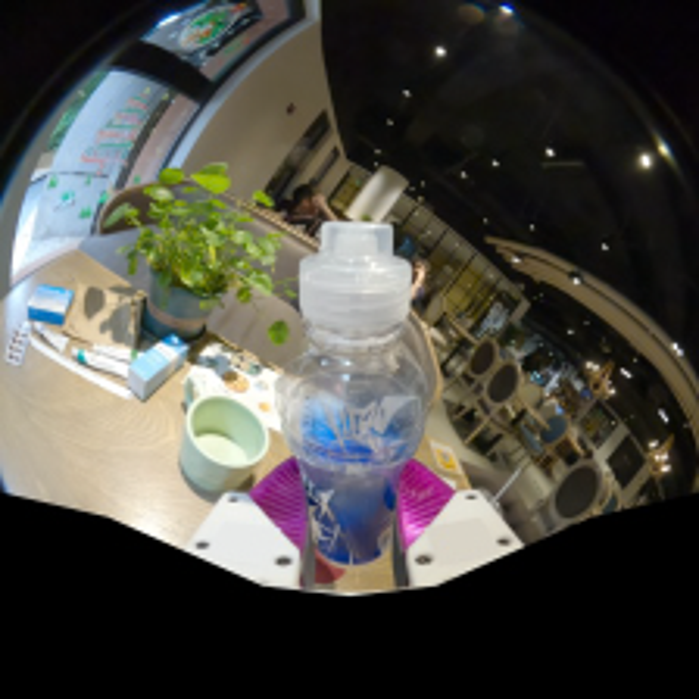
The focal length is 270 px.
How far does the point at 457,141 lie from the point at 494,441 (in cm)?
383.8

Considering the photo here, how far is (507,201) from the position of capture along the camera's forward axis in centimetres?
318.7

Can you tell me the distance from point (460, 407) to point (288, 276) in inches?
109.94

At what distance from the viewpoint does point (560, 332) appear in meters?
4.929

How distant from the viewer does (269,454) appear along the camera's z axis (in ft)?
1.207

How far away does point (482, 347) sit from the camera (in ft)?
9.681

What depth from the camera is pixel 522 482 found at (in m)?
2.730

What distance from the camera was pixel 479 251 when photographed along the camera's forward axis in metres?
5.355

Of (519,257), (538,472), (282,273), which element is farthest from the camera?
(519,257)

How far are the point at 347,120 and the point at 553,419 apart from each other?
5.519m

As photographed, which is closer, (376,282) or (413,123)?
(376,282)

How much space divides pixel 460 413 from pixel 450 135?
3564 mm

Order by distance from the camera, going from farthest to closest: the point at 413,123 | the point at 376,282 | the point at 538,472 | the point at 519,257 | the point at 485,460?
the point at 519,257, the point at 538,472, the point at 413,123, the point at 485,460, the point at 376,282

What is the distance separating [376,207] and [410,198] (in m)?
1.255

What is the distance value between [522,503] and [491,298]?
5.926 m

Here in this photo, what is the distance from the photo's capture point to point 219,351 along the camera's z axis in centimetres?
47.7

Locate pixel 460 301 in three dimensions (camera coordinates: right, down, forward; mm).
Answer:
(2562, -1102, 5995)

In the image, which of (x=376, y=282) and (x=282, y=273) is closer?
(x=376, y=282)

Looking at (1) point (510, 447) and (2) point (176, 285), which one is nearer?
(2) point (176, 285)

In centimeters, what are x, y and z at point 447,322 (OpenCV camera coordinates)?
(187.1, -48.5, 505.0)

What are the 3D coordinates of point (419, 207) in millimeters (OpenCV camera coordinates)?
(1553, -3187, 5468)

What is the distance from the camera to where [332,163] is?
15.979 ft

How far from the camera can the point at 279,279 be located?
51.80 inches
